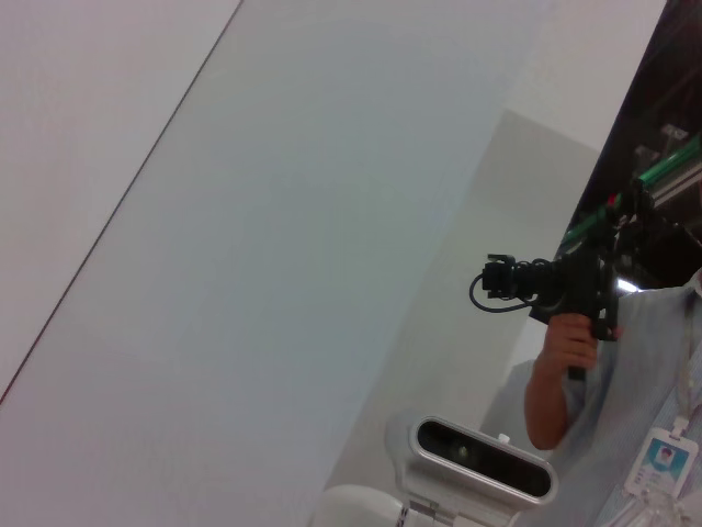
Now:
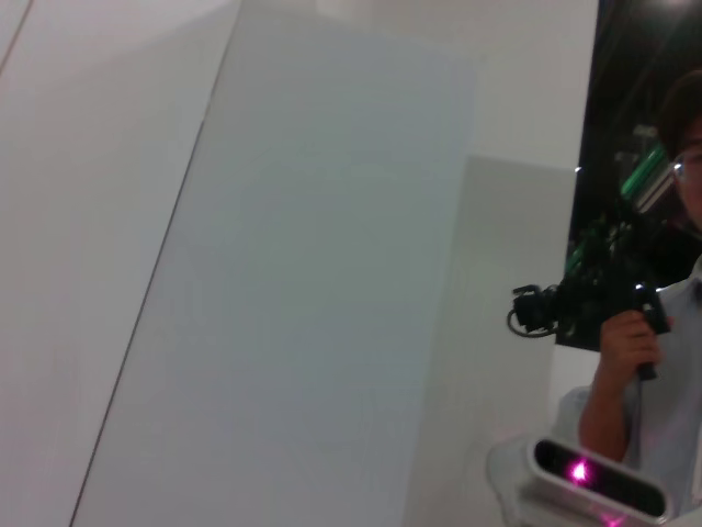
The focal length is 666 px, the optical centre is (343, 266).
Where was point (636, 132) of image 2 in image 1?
[664, 130]
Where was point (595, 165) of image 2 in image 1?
[613, 154]
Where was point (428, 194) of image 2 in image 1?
[457, 135]
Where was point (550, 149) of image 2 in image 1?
[579, 125]
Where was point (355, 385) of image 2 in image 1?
[335, 305]
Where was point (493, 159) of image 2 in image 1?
[521, 120]
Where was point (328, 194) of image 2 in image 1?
[357, 107]
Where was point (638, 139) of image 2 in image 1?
[664, 138]
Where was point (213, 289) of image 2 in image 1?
[216, 173]
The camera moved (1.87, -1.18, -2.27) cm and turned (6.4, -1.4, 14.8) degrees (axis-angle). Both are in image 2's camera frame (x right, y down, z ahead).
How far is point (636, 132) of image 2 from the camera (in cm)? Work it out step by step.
In image 1: (664, 130)
Lens distortion: small
With the camera's turn undone = (664, 130) rotated by (-6.4, 1.4, -14.8) degrees = (641, 126)
Disparity in y = 126 − 132 = -6 px, too small to triangulate
Depth ≈ 439.5 cm
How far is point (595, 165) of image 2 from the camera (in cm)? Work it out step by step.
In image 1: (613, 154)
Lens distortion: small
With the camera's turn undone = (613, 154) rotated by (-6.4, 1.4, -14.8) degrees = (599, 161)
Disparity in x = 599 − 595 = 4 px, too small to triangulate
Depth ≈ 450.0 cm
